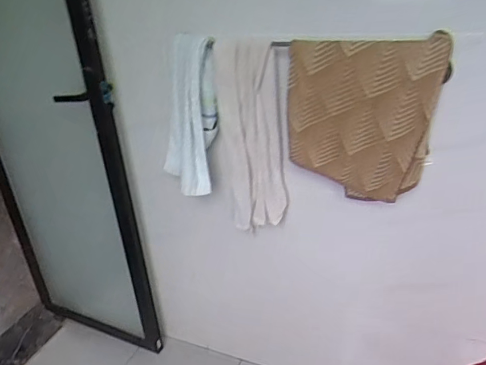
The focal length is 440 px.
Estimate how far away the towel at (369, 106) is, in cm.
90.6
